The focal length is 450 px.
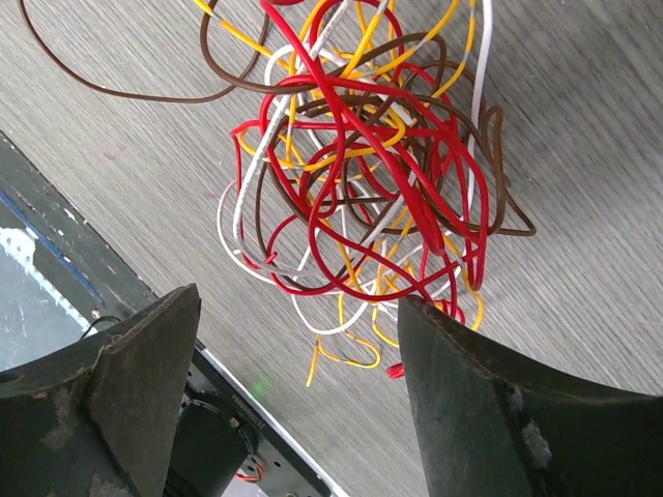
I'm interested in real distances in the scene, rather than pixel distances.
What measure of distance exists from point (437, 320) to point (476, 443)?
1.40 inches

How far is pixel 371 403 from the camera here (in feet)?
0.901

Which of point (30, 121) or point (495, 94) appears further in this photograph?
point (30, 121)

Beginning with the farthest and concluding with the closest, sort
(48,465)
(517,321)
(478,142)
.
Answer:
1. (517,321)
2. (478,142)
3. (48,465)

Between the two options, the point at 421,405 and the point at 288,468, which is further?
the point at 288,468

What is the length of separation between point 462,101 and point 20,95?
0.857 ft

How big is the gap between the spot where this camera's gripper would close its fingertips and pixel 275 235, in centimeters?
8.1

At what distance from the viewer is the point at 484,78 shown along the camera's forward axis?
15.5 centimetres

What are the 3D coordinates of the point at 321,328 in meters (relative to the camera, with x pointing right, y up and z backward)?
(-0.006, -0.046, -0.258)

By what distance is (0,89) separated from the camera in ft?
0.873

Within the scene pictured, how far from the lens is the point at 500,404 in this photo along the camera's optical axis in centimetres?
7.3

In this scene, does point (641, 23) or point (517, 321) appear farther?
point (517, 321)

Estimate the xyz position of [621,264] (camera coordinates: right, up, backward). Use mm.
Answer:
(105, -6, -169)

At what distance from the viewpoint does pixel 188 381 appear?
1.086 ft

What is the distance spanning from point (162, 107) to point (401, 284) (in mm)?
147

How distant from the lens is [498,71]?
15.2 centimetres

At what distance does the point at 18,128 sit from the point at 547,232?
0.316 meters

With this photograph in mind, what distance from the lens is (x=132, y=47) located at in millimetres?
208

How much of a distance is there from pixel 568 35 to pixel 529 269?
0.086 meters

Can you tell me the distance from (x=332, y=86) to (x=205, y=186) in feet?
0.480

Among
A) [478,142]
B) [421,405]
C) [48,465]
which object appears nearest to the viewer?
[48,465]

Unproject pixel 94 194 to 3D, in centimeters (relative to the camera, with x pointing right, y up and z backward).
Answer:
(-15.4, 3.5, -28.1)

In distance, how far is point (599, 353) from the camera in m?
0.192

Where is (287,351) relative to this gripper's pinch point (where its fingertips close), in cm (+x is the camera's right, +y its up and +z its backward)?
(-1.6, -4.8, -13.4)

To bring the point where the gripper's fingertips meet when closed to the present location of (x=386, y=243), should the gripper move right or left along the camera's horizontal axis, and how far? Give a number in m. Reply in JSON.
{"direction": "right", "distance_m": 0.036}

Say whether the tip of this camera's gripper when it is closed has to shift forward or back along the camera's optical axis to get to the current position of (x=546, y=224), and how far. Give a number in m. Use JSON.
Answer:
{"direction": "forward", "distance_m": 0.023}

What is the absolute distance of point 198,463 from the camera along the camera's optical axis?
0.300 meters
